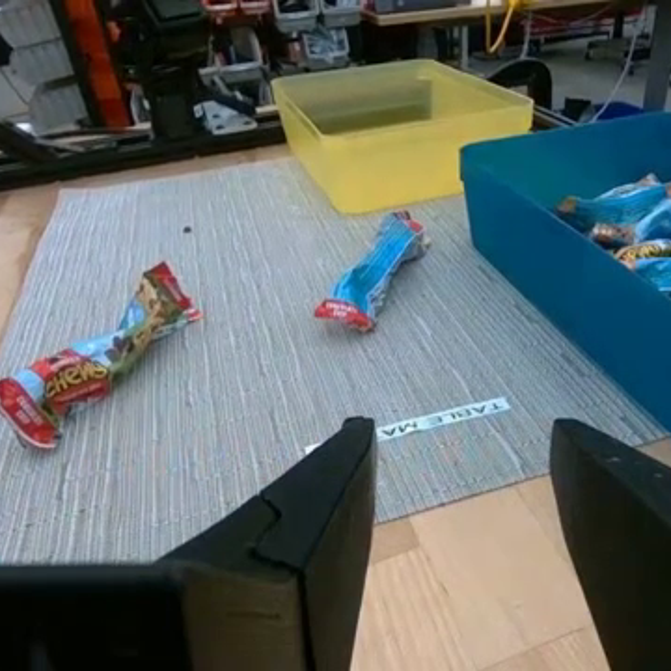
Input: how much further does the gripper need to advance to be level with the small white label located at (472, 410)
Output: The small white label located at (472, 410): 16.7 cm.
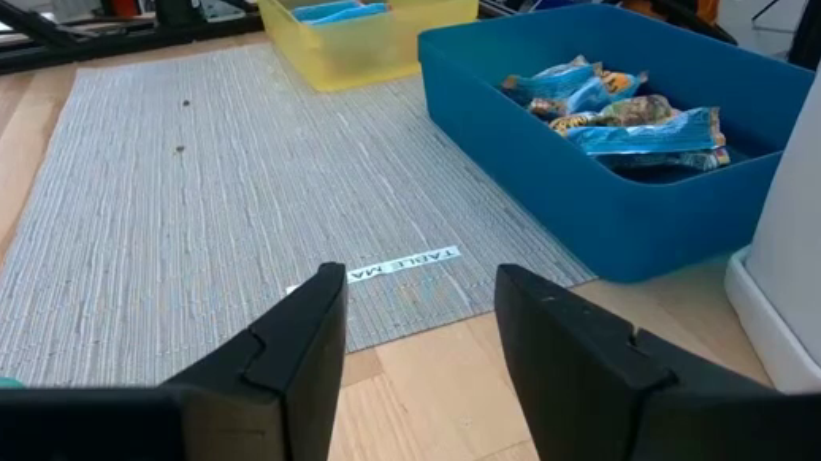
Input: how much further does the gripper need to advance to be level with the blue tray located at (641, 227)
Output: The blue tray located at (641, 227): 12.4 cm.
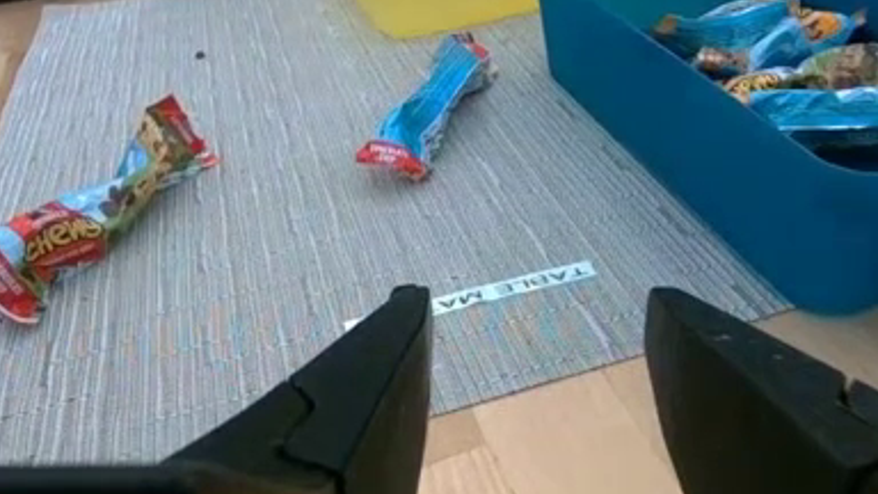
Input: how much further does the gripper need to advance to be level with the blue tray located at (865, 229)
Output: The blue tray located at (865, 229): 12.2 cm.
